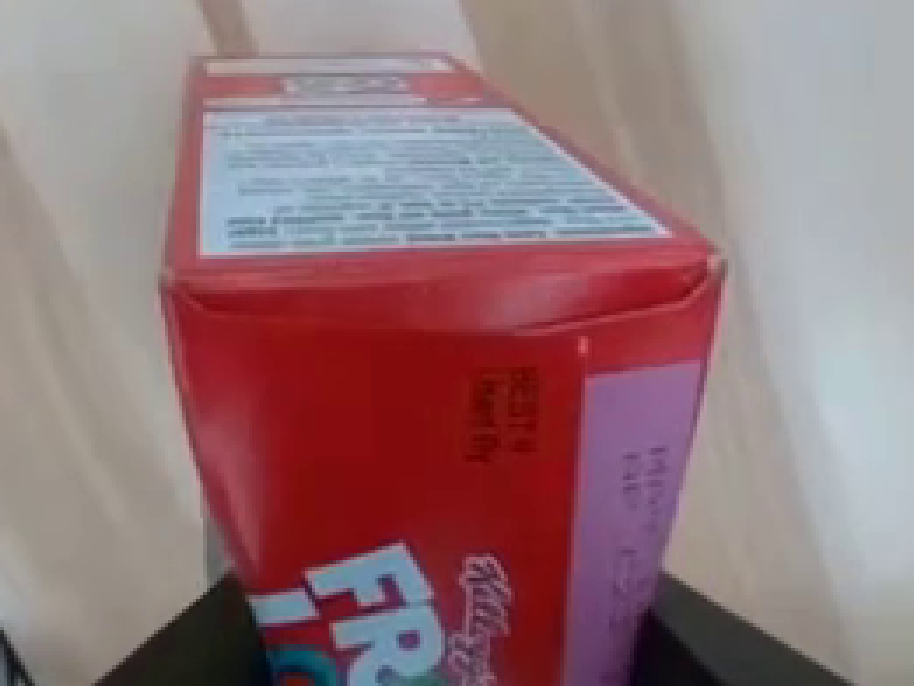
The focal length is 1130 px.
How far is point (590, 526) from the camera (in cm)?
8.9
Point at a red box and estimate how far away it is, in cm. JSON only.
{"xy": [442, 302], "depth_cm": 8.1}
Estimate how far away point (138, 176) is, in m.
0.218
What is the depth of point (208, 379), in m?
0.083
